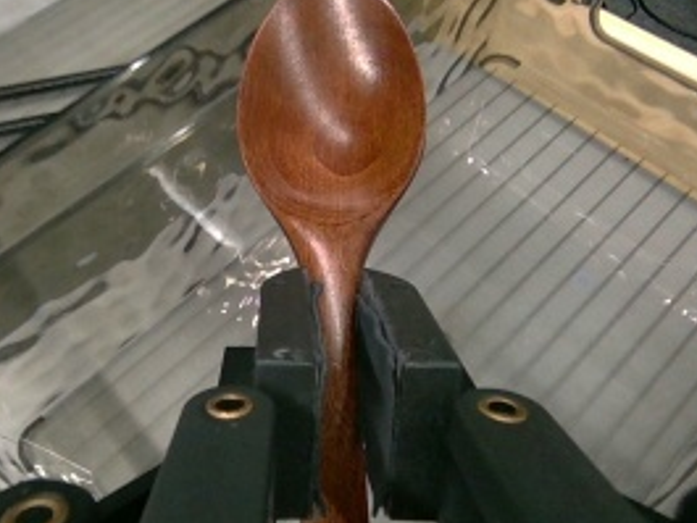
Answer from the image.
**Question:** Kindly provide the distance between the surface at [319, 266] and the surface at [390, 358]. Report lengths in meters.
**Answer:** Around 0.027 m

**Question:** Which one is closer to the lens, the surface at [390, 358] or the wooden spoon seen at [332, 116], in this image?
**Answer:** The surface at [390, 358]

**Question:** Please tell me the depth of the surface at [319, 266] as seen from the camera. Report lengths in meters.
**Answer:** Around 0.097 m

**Question:** How far is the surface at [103, 392] from me, looking through this camera? Report lengths in meters.
**Answer:** Around 0.183 m

**Question:** How far is the wooden spoon seen at [332, 116] located from the surface at [608, 382]? Report lengths in meters.
**Answer:** Around 0.137 m

**Question:** At what distance from the camera does the surface at [608, 382] appear? Report lengths in meters.
**Answer:** Around 0.188 m

**Question:** What's the depth to the surface at [490, 161]? Report lengths in meters.
**Answer:** Around 0.235 m

**Question:** In this picture, how far from the camera is the surface at [579, 101]? Report lengths in meters.
**Answer:** Around 0.247 m

